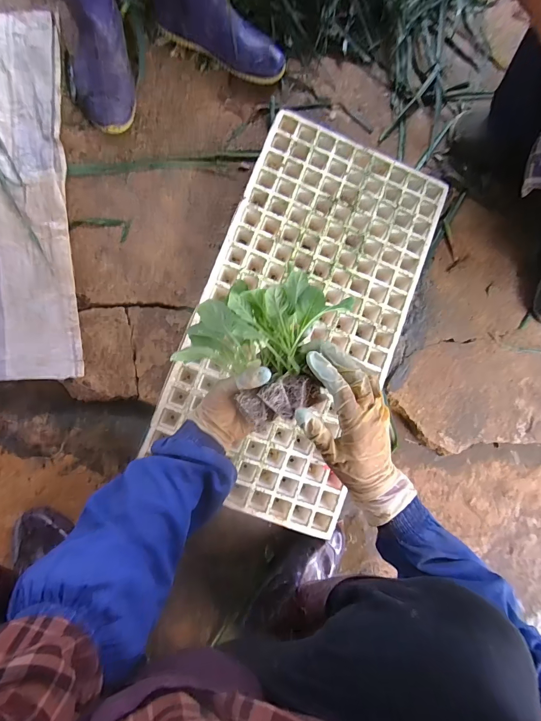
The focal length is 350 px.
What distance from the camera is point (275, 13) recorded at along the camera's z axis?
2.120 feet

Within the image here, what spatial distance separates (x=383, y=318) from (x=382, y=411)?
296 mm

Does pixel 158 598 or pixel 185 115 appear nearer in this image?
pixel 158 598

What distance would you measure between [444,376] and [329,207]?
0.38 meters

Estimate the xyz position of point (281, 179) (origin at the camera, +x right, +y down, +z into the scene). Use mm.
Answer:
(18, -314, 604)

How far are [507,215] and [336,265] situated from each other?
388mm

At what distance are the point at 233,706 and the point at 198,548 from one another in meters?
0.44

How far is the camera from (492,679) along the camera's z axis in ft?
0.79

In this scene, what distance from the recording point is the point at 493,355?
676 mm

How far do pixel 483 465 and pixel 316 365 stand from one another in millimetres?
543

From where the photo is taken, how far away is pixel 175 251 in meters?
0.60

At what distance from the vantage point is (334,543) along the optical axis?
0.60 metres

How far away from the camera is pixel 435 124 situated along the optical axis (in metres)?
0.70

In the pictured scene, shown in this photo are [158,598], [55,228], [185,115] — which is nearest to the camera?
[158,598]

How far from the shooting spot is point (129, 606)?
0.969 feet

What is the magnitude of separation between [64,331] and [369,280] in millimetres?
511

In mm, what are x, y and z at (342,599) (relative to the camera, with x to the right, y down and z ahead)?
(63, 210, 307)

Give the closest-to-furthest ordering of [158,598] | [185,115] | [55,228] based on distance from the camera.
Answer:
[158,598], [55,228], [185,115]

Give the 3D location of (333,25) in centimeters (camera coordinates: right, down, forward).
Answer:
(12.2, -65.0, 67.7)

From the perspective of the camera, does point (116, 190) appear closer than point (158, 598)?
No

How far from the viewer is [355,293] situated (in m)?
0.59

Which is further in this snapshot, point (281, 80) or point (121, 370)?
point (281, 80)

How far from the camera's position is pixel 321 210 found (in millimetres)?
616
